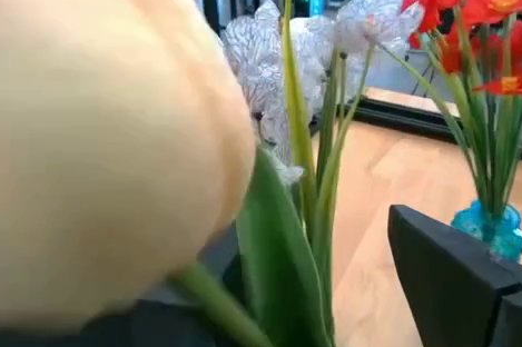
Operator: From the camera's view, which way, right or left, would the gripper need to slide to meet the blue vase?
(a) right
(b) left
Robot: a
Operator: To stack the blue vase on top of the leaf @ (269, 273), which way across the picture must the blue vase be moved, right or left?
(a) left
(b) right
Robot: a
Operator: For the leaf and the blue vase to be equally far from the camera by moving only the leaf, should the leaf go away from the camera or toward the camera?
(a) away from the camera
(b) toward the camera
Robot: a
